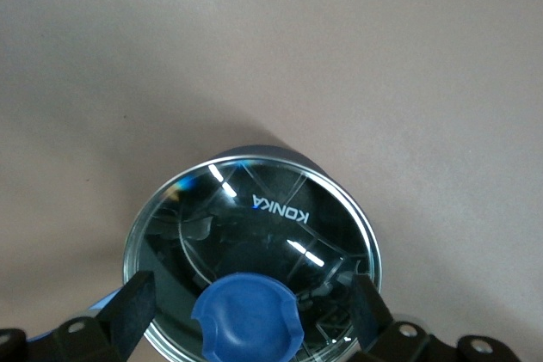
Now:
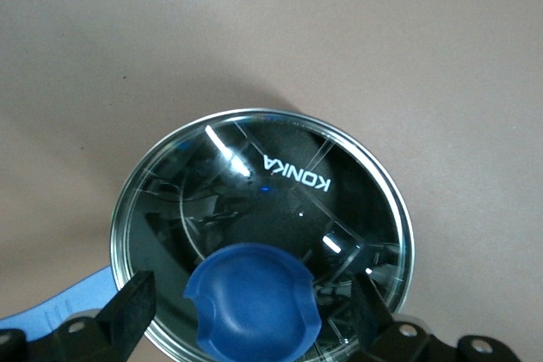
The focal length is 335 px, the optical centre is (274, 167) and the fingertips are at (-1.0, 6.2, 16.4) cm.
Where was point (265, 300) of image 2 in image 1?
[257, 317]
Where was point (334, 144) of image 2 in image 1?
[312, 180]
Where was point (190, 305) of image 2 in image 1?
[195, 323]
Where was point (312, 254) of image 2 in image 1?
[298, 269]
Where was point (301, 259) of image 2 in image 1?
[288, 276]
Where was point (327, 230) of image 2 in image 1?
[310, 249]
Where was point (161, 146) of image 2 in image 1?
[163, 190]
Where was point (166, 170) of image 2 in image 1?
[170, 207]
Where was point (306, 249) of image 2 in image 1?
[292, 266]
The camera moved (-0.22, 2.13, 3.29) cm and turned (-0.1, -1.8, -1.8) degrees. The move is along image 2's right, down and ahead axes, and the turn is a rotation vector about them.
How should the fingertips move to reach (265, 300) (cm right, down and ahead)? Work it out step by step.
Match in image 1: (257, 317)
Lens distortion: small
With the camera's turn undone = (257, 317) rotated by (0.1, 1.8, 1.8) degrees = (263, 316)
Shift in y = 316 - 300 = 16 px
Pixels from centre = 316 - 167 = 149 px
Depth = (focal length * move down - pixels from centre * move ahead) / shift = (335 * 2.13 - 149 * 3.29) / 16 = (713.55 - 490.21) / 16 = 223.34 / 16 = 14.0 cm
Right of the camera = (x - centre x) * depth / focal length = (265 - 274) * 14.0 / 335 = -0.4 cm
Down from the camera = (y - centre y) * depth / focal length = (300 - 167) * 14.0 / 335 = 5.6 cm
From the fingertips = (right, down, depth) - fingertips = (-0.4, 5.6, 14.0) - (-1.0, 6.2, 16.4) = (0.6, -0.6, -2.4) cm
Between the fingers? yes
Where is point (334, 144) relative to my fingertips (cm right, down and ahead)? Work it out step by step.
Match in image 1: (312, 180)
Lens distortion: small
With the camera's turn undone = (312, 180) rotated by (0.1, 1.8, 1.8) degrees = (322, 181)
Shift in y = 181 - 144 = 37 px
Pixels from centre = 181 - 167 = 14 px
Depth = (focal length * move down - pixels from centre * move ahead) / shift = (335 * 2.13 - 14 * 3.29) / 37 = (713.55 - 46.06) / 37 = 667.49 / 37 = 18.0 cm
Right of the camera = (x - centre x) * depth / focal length = (334 - 274) * 18.0 / 335 = 3.2 cm
Down from the camera = (y - centre y) * depth / focal length = (144 - 167) * 18.0 / 335 = -1.2 cm
From the fingertips = (right, down, depth) - fingertips = (3.2, -1.2, 18.0) - (-1.0, 6.2, 16.4) = (4.2, -7.4, 1.6) cm
Between the fingers? no
